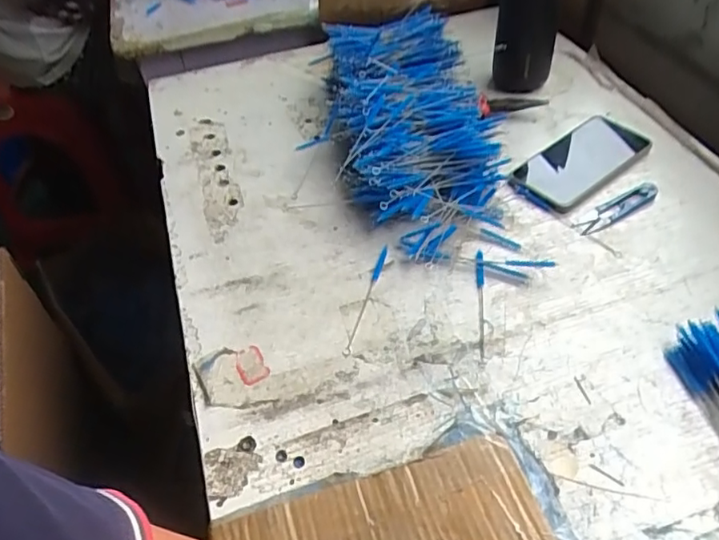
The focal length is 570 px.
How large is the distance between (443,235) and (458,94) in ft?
0.60

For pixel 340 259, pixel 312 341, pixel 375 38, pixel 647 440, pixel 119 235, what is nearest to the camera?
pixel 647 440

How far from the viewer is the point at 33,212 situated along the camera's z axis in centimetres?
136.0

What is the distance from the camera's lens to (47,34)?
1.11 meters

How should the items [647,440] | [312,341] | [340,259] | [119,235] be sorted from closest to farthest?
[647,440]
[312,341]
[340,259]
[119,235]

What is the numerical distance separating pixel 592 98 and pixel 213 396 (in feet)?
1.97

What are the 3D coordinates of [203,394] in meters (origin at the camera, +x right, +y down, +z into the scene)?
(-0.130, 0.104, 0.475)

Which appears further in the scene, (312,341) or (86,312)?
(86,312)

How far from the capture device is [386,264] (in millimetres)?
557

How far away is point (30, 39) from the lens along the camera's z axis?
3.688 feet

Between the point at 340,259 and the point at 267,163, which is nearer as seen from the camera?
the point at 340,259

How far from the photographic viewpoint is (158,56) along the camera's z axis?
870mm

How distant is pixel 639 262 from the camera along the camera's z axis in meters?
0.54

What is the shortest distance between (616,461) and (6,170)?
1.41 meters

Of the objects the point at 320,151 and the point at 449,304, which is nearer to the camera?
the point at 449,304

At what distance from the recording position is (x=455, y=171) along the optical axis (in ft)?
1.91

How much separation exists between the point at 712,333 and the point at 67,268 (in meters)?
1.34

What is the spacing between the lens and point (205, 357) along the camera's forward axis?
19.70 inches

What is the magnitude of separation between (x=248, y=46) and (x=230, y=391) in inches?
24.53

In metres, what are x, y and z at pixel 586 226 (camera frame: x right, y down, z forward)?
(0.231, -0.044, 0.581)

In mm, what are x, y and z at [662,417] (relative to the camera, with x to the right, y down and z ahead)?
(233, 113, 440)

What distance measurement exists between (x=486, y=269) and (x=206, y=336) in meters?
0.27

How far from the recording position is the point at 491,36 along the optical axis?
667 mm
